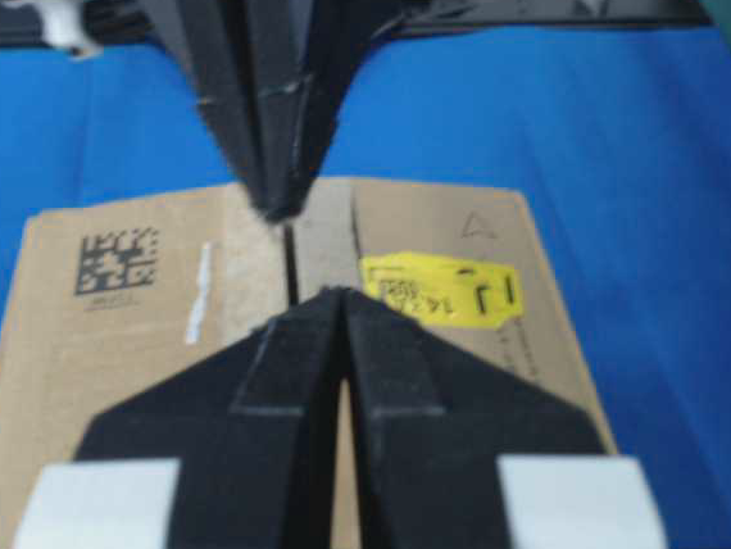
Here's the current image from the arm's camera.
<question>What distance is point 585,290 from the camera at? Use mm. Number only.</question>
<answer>462</answer>
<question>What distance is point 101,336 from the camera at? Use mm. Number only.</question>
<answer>286</answer>
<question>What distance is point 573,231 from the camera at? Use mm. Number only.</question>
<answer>495</answer>
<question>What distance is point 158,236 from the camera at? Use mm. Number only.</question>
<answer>316</answer>
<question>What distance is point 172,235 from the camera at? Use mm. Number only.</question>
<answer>315</answer>
